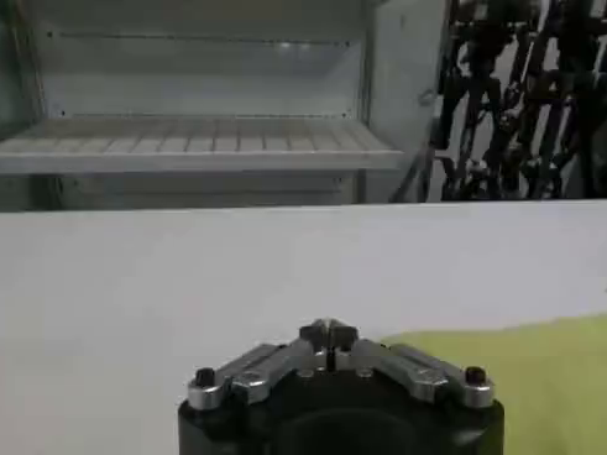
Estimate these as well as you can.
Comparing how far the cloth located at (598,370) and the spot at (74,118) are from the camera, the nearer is the cloth located at (598,370).
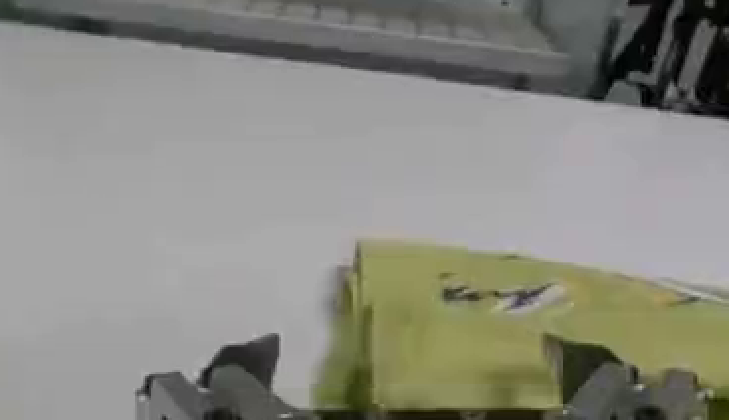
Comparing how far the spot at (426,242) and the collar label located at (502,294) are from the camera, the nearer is the collar label located at (502,294).
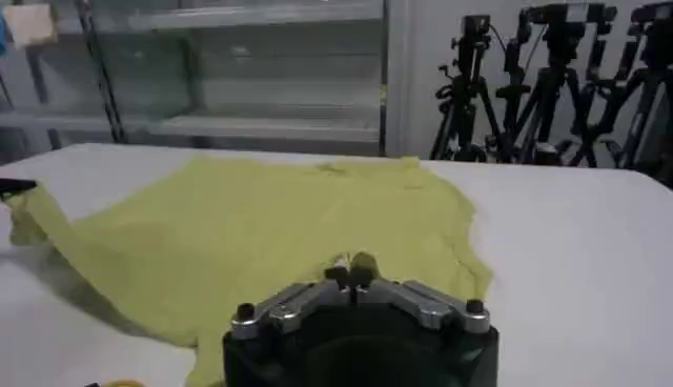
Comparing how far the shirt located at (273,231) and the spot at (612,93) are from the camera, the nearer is the shirt located at (273,231).
